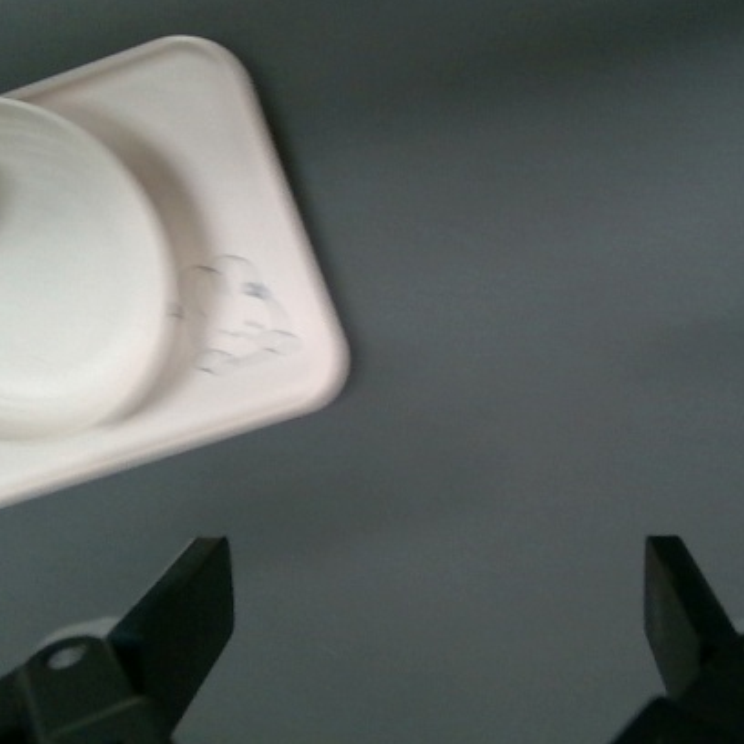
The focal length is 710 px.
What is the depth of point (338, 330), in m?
0.427
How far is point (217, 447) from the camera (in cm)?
44.4
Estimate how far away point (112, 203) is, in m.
0.412
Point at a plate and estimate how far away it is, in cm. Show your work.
Location: (31, 336)
Opposite edges: (28, 104), (28, 438)
Size in pixels = 438 − 104 = 334 px
Actual size ≈ 20.4 cm
Depth = focal length × actual size ÷ size in pixels = 710 × 20.4 ÷ 334 = 43.4 cm
